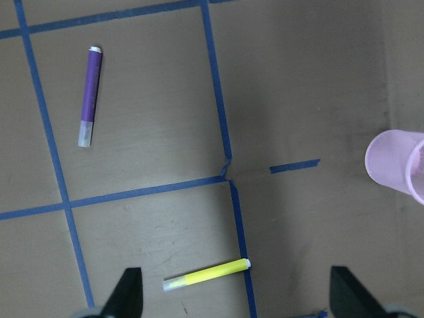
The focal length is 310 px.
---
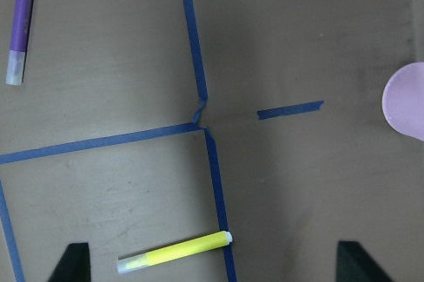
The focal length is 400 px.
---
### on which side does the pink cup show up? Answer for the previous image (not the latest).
Right

